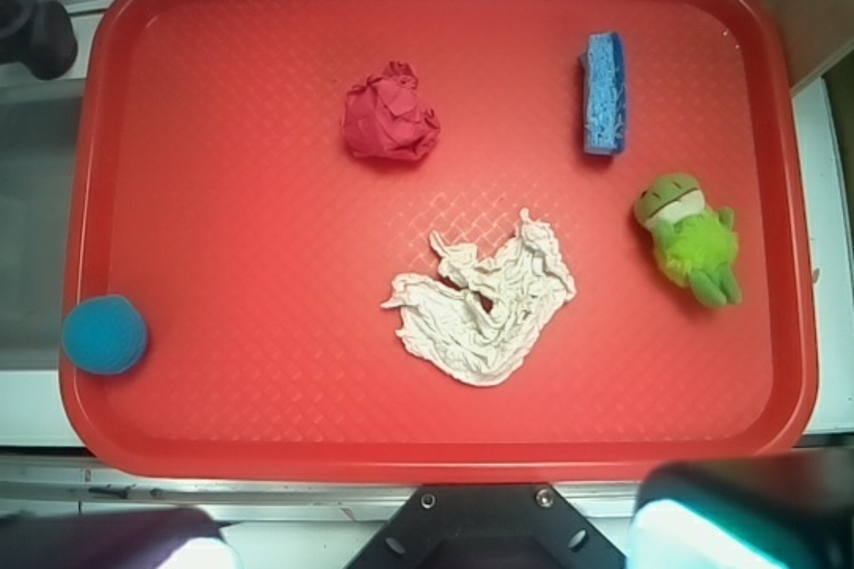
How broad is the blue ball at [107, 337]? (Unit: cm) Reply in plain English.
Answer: The true width of the blue ball at [107, 337] is 3.9 centimetres.
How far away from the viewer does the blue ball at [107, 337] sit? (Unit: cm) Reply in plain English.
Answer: Seen from the camera, the blue ball at [107, 337] lies at a depth of 24.7 centimetres.
